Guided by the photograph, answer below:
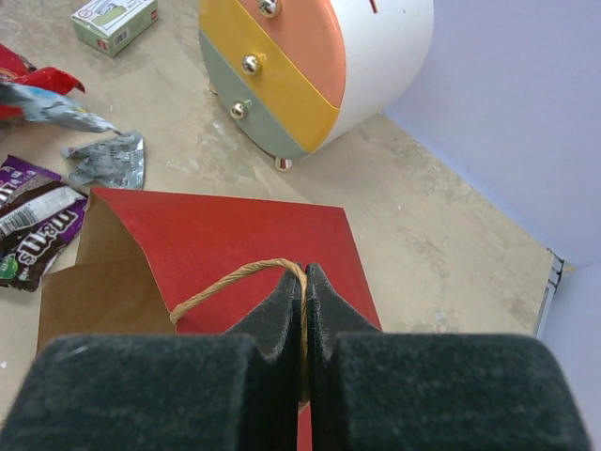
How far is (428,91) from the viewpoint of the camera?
23.31 inches

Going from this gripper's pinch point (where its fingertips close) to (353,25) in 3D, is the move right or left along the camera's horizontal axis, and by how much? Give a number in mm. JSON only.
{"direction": "right", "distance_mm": 44}

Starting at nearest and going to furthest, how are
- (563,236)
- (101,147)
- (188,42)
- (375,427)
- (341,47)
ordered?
(375,427) < (341,47) < (101,147) < (188,42) < (563,236)

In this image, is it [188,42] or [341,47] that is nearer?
[341,47]

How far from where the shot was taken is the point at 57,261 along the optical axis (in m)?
0.39

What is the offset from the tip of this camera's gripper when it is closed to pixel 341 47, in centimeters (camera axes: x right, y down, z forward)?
(3.2, -18.0, 18.0)

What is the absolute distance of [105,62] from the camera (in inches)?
19.83

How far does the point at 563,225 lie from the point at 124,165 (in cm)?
68.6

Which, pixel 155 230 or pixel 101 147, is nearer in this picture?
pixel 155 230

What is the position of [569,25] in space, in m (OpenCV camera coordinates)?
(0.315, -0.245, 0.436)

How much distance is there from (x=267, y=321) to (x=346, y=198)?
1.559 ft

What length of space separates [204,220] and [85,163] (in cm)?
26.5

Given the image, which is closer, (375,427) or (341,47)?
(375,427)

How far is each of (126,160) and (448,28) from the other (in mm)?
466

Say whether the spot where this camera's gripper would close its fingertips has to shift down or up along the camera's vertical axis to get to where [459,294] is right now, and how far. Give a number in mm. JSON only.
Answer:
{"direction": "down", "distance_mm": 81}

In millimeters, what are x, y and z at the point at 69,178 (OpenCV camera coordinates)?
(-268, -59, 411)

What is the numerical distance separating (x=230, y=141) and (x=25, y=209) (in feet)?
0.85

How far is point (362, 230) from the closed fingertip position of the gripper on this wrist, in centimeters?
39.7

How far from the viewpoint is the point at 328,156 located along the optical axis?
57.0 cm

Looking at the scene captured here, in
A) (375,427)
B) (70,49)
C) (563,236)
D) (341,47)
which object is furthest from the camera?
(563,236)

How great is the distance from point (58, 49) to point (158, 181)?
0.23 m

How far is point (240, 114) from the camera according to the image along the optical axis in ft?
1.56

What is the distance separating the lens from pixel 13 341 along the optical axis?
13.94 inches

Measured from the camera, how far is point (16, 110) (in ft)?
1.26

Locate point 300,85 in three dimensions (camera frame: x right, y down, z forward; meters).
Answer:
(-0.007, -0.151, 0.382)

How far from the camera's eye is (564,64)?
0.47 m

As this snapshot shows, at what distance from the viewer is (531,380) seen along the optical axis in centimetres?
3.2
